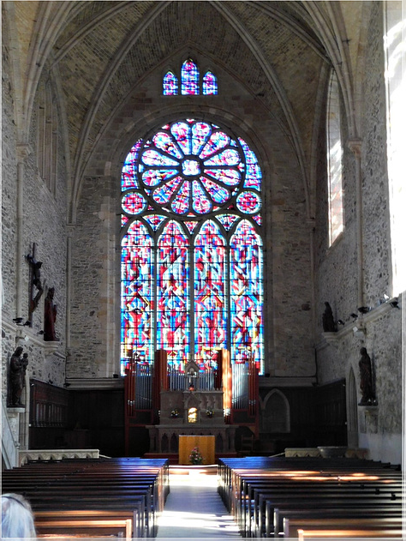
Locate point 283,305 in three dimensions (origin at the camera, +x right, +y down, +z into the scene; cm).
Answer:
(265, 116, 2716)

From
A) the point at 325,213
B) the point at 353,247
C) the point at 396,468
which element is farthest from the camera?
the point at 325,213

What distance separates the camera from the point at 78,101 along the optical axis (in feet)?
87.5

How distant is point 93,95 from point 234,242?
675cm

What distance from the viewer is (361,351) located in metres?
18.6

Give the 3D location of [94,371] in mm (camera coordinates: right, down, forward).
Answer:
(-3490, 3256, 26390)

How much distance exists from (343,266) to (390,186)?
531 cm

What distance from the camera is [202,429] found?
79.4ft

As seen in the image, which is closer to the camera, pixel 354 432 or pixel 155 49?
pixel 354 432

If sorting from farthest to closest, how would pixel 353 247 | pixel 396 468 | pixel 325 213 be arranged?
pixel 325 213
pixel 353 247
pixel 396 468

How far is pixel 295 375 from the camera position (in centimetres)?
2682

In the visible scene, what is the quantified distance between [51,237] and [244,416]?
812cm

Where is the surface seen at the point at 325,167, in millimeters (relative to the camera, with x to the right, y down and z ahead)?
(3781, -3162, 25204)

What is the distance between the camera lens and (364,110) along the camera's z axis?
1997cm

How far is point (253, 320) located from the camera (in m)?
27.5

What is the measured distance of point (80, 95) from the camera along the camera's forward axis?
87.3 feet

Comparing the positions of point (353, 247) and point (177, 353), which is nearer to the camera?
point (353, 247)

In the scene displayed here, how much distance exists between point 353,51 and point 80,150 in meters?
10.6

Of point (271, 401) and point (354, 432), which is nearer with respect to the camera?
point (354, 432)

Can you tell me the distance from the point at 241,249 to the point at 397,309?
1210 cm

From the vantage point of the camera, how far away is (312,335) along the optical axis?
1065 inches

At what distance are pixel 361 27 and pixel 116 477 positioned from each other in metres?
12.8

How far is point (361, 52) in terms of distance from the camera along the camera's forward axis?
785 inches
